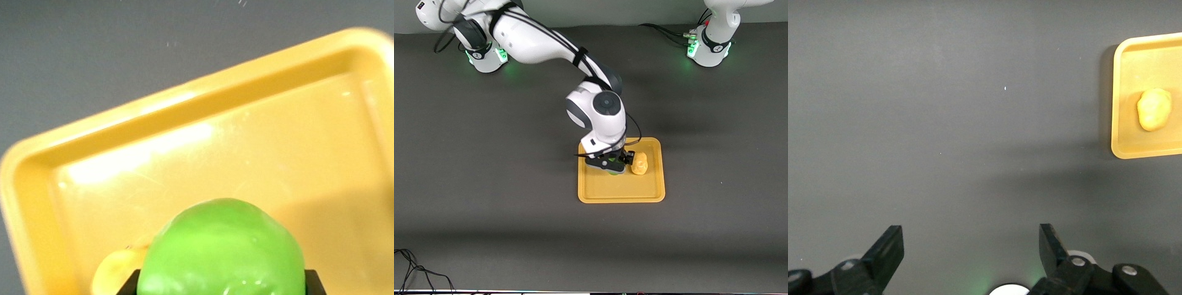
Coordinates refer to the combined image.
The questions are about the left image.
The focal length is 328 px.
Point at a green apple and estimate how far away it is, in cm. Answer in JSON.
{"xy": [221, 285], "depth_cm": 11.5}
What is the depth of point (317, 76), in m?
0.249
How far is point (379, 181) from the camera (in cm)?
25.1
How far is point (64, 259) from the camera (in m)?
0.274
